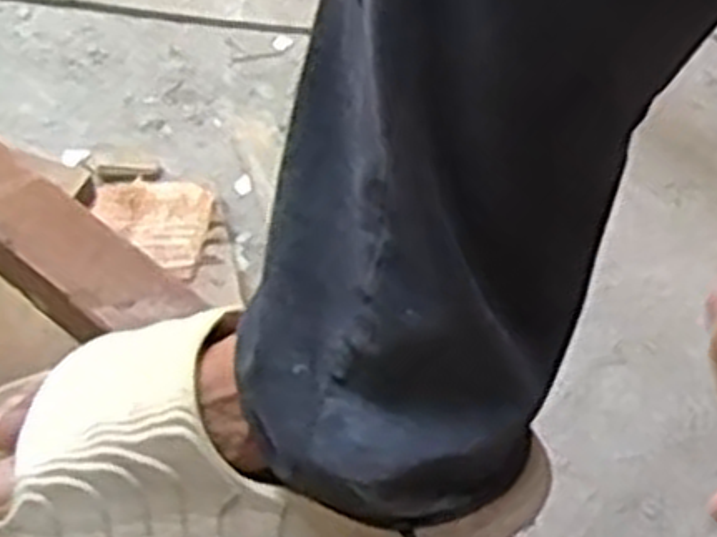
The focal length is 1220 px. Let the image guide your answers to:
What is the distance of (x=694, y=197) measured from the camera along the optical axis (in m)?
1.048

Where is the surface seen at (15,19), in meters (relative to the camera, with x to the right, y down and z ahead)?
(-0.342, -0.251, 1.265)

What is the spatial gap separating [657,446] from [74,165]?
1.876 feet

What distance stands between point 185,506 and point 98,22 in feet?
2.644

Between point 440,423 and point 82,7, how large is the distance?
866 millimetres

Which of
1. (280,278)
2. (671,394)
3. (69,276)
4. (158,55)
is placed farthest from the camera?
(158,55)

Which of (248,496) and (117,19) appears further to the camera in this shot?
(117,19)

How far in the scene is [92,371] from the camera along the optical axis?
0.600 m

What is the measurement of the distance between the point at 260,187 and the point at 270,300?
0.572 metres

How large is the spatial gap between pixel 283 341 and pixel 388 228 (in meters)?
0.072

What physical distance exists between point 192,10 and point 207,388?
78.4 centimetres

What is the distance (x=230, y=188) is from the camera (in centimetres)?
107.5

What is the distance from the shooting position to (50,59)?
1.225 metres

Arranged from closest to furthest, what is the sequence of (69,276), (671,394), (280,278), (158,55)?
(280,278) < (69,276) < (671,394) < (158,55)

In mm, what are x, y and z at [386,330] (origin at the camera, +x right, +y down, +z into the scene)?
(12, 25, 501)

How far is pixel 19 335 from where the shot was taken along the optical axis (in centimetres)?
103.8

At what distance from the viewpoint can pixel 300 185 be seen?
0.524 meters

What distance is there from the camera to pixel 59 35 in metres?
1.241

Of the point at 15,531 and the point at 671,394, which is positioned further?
the point at 671,394

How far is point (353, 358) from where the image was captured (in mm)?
519

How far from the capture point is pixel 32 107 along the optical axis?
119.4 cm

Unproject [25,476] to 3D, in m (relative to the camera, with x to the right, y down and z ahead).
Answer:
(-0.146, 0.092, 0.553)
